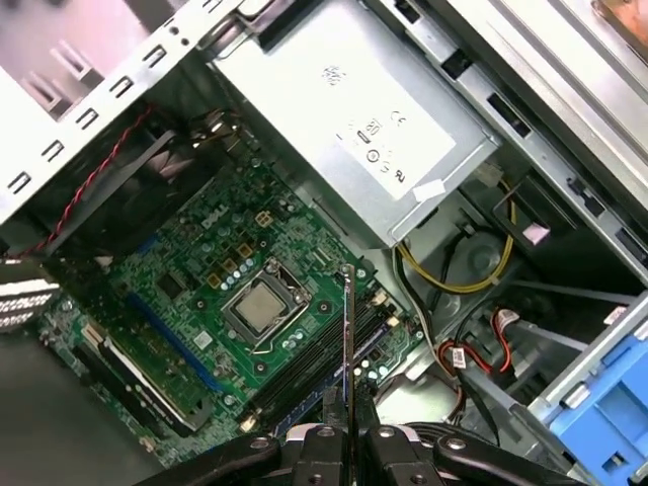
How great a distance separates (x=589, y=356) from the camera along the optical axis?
0.645ft

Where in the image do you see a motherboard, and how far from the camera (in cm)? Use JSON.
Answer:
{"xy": [203, 293], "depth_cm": 34.6}

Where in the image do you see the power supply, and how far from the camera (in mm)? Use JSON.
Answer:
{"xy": [343, 120], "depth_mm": 205}

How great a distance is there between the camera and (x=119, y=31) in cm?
35.3

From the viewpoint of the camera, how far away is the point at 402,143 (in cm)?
20.5

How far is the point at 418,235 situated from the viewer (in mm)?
357

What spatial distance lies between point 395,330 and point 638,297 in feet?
0.57

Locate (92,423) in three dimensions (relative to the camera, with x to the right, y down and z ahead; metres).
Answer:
(-0.186, 0.142, 0.321)

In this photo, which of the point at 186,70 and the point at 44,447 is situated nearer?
the point at 186,70

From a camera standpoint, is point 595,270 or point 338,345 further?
point 338,345

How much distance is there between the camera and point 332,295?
34.6 centimetres

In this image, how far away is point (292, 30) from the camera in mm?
205

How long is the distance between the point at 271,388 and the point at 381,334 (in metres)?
0.10

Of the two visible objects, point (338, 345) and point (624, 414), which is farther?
point (338, 345)

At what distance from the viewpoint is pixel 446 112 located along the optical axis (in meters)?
0.20

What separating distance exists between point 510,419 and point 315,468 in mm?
260

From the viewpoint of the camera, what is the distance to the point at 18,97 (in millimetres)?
357

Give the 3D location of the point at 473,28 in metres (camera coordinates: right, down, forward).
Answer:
(0.071, -0.104, 0.188)

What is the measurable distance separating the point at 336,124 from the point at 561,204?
0.401 feet
